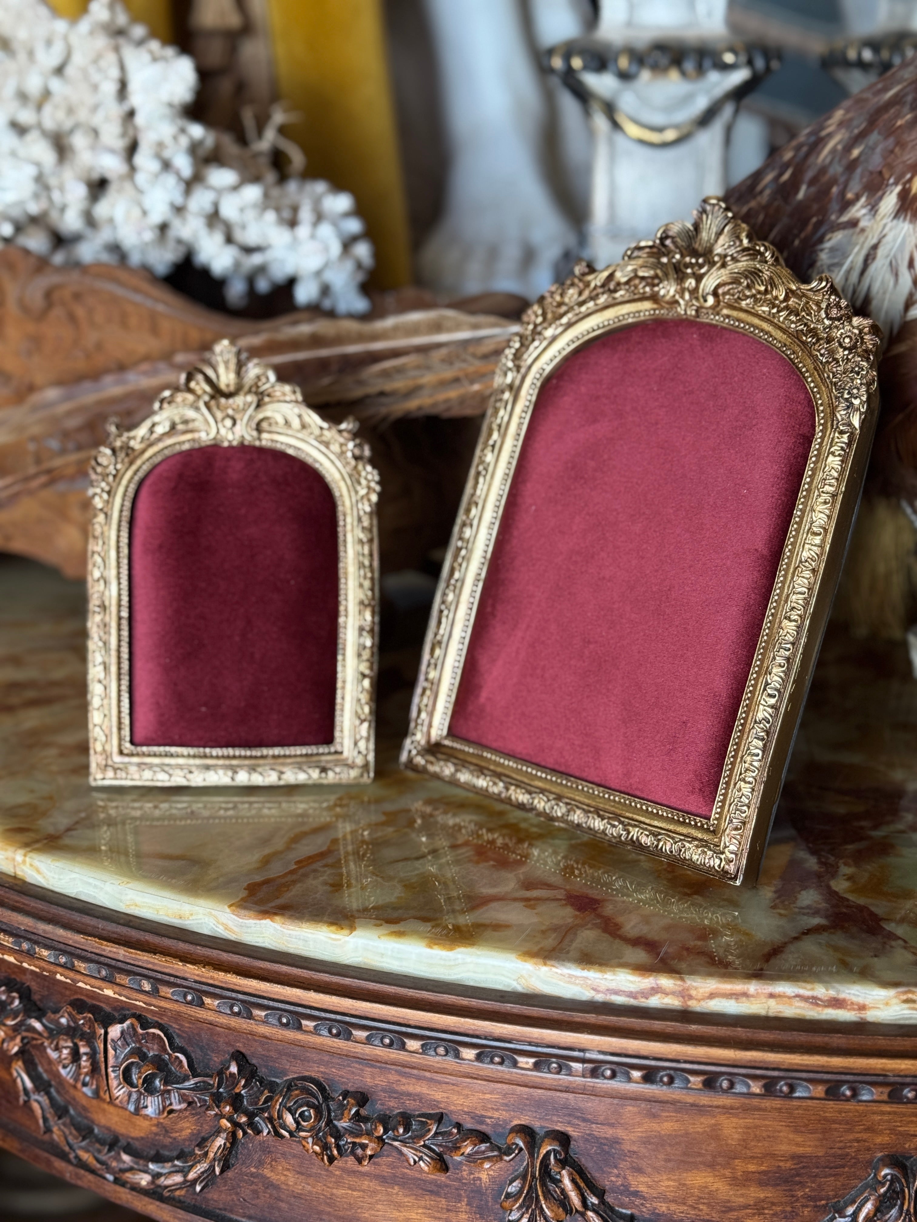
Distance of the red velvet insert near 637,561 from the lens?
24.6in
From this vantage point, how far off is the small gilt picture frame near 652,545?
24.5in
Measure the red velvet insert near 637,561 to the small gilt picture frame near 652,545, straight line.
0.3in
Checking: how far is the surface at 607,343 from my camera right now?
25.4in
How far off is the surface at 388,983 from the surface at 607,343?
9.4in
Give me the depth of the surface at 256,673.
26.5in
Compute the norm of the vector from the surface at 614,889 to the surface at 256,673.
6.4in
